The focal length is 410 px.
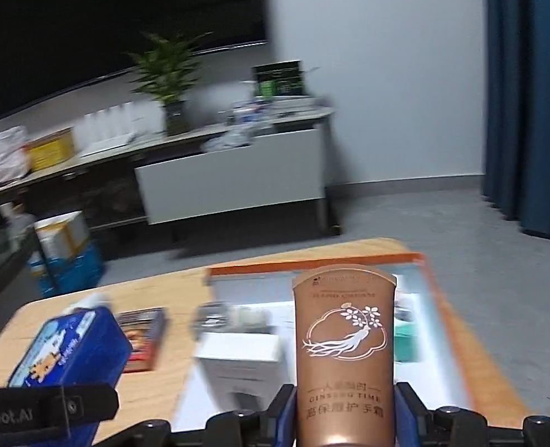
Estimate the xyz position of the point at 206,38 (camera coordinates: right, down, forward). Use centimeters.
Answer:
(-29.5, -74.6, 153.0)

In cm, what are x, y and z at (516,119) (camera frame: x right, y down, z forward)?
(86.1, -42.1, 131.1)

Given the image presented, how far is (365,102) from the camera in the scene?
1683 mm

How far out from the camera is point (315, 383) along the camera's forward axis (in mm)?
125

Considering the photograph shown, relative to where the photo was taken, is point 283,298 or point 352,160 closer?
point 283,298

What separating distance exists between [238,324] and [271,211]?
141.4 centimetres

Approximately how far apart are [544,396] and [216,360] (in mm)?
753

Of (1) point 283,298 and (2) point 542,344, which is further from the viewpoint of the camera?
(2) point 542,344

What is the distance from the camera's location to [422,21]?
152.3cm

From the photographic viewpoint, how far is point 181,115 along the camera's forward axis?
1.504 meters

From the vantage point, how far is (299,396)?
126mm

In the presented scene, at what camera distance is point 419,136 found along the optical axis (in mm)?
1726

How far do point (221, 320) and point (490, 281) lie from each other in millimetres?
977

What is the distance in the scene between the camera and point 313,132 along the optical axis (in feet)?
4.252

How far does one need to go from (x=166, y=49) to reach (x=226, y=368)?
1.414m

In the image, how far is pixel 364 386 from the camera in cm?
11.9

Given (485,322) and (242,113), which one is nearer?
(485,322)
